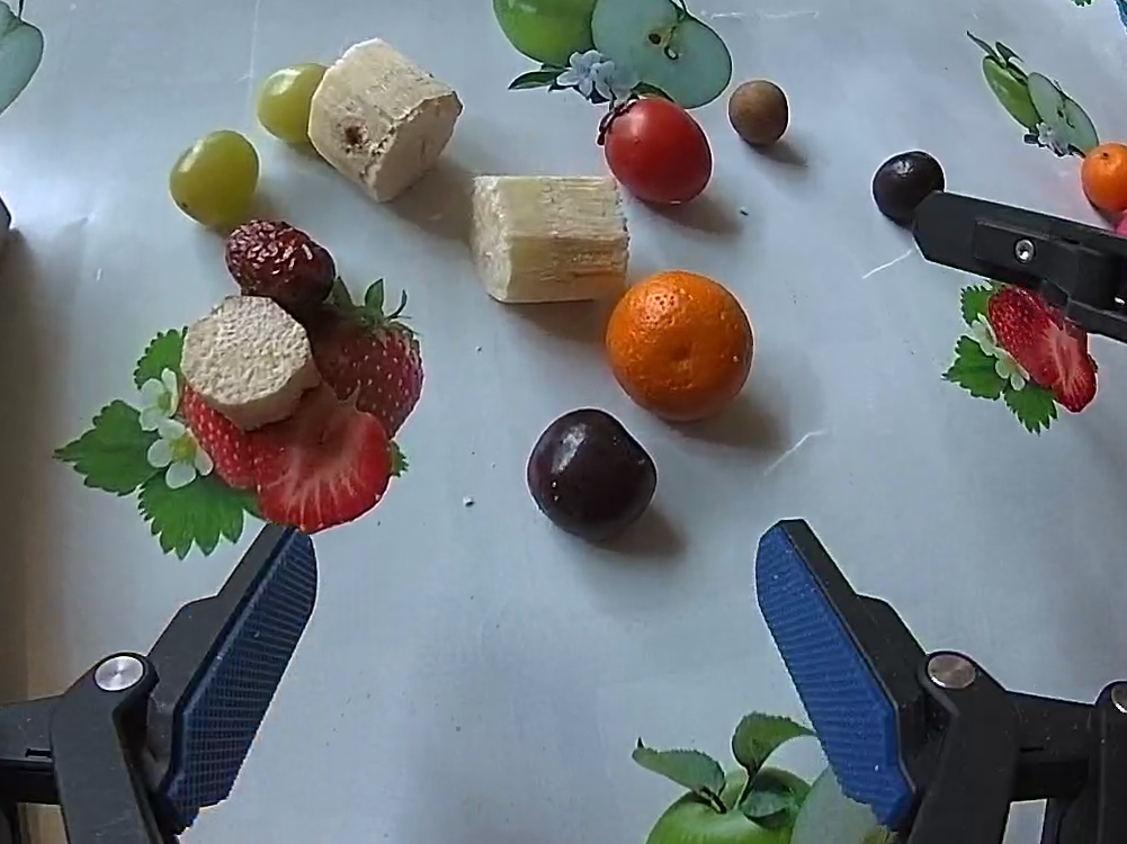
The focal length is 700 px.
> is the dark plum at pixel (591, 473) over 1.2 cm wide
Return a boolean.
True
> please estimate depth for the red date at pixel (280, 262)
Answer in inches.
Roughly 6.2 in.
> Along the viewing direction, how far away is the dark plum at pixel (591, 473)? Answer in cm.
Estimated at 14.7 cm.
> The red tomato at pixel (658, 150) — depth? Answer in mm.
191 mm.
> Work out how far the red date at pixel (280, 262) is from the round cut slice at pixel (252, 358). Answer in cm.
It's about 2.5 cm.
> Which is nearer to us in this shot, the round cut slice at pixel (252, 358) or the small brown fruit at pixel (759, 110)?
The round cut slice sits closer.
